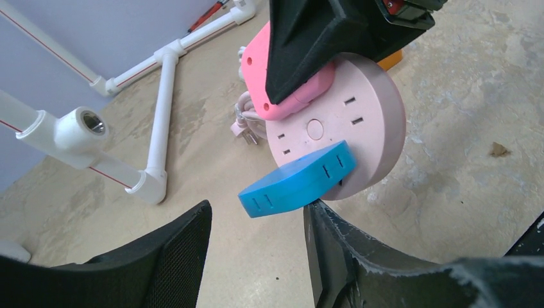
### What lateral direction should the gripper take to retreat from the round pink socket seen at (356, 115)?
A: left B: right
A

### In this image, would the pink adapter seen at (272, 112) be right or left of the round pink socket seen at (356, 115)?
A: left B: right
A

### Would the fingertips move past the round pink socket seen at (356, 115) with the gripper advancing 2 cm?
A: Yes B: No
B

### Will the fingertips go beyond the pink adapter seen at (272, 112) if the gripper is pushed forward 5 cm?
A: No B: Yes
A

